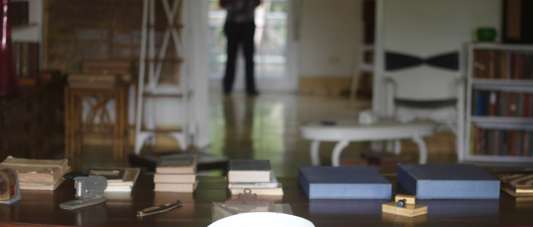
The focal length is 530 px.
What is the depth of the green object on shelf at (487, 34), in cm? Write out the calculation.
Edge pixels: (476, 34), (496, 34)
Actual span ≈ 18.0 cm
Span in the image = 496 - 476 = 20 px
Distance = focal length * actual span / span in the image = 530 * 18.0 / 20 = 477.0 cm
